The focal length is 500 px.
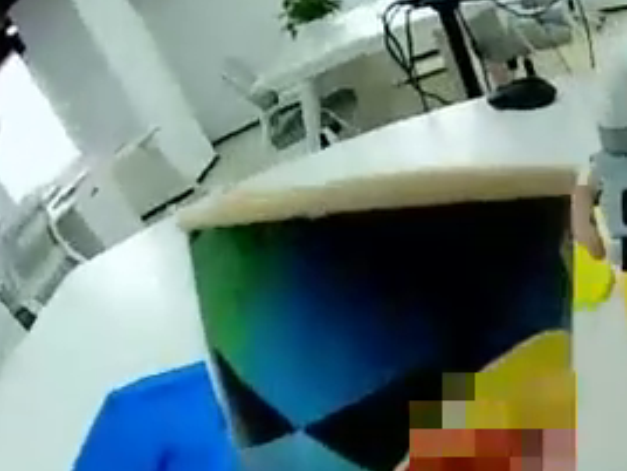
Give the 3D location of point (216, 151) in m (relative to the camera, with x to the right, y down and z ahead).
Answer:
(-1.001, -0.875, 4.935)

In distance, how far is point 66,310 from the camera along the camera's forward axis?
903 mm

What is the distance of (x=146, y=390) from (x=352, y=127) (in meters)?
2.299

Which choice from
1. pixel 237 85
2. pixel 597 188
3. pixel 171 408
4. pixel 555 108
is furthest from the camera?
pixel 237 85

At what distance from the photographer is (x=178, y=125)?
4342mm

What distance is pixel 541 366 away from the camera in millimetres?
60

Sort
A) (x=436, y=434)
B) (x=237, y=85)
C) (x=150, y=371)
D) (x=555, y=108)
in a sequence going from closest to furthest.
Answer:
(x=436, y=434)
(x=150, y=371)
(x=555, y=108)
(x=237, y=85)

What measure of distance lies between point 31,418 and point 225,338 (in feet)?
2.365

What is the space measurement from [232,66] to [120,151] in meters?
1.200

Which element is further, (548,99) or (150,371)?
(548,99)

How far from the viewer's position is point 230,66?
8.204 ft

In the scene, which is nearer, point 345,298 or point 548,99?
point 345,298

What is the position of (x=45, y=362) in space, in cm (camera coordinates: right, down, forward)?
(-47.5, 18.5, 74.8)

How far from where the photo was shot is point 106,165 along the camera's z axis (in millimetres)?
3094

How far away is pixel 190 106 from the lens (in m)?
5.034

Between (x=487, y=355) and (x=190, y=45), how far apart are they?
5.259 m

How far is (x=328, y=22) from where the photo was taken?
2.684m

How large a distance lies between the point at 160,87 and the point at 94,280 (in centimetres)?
373.7

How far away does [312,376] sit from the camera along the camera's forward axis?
61 mm

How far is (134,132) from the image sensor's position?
159.92 inches

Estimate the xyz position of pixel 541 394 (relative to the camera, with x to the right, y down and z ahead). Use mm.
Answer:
(31, 22, 60)

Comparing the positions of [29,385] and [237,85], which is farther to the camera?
[237,85]

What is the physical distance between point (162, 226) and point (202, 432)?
67.3cm
